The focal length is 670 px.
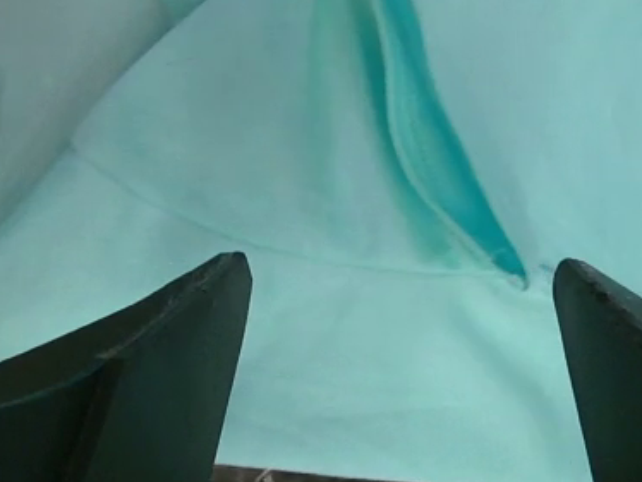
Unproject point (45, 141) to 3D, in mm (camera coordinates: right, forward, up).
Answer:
(-88, 226, 32)

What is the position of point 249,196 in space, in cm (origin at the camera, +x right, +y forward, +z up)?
(-2.5, 24.8, 1.7)

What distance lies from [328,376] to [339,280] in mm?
41

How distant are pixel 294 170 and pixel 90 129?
0.230ft

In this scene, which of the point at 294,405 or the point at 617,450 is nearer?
the point at 617,450

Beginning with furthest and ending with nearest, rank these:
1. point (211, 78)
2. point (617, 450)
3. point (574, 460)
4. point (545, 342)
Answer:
point (574, 460) → point (545, 342) → point (211, 78) → point (617, 450)

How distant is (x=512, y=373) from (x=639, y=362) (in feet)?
0.704

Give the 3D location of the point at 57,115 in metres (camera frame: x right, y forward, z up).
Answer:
(-0.084, 0.225, 0.041)

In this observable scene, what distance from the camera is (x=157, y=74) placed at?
22.9cm

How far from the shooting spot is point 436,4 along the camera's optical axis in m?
0.248

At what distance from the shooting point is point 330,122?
0.249m

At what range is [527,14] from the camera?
0.853ft

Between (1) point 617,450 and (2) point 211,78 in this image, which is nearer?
(1) point 617,450

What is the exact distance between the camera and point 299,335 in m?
0.268

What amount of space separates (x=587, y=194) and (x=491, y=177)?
0.171 ft

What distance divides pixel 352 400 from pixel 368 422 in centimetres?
1.4

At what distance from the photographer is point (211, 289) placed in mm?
127

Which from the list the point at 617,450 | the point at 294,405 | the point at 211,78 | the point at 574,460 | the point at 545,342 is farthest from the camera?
the point at 574,460

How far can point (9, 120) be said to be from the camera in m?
0.221

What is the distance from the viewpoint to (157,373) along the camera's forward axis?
0.103 metres

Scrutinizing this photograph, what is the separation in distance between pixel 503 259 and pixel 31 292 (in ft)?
0.532

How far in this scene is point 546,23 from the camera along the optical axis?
0.263 metres

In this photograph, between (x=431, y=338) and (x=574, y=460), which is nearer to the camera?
(x=431, y=338)
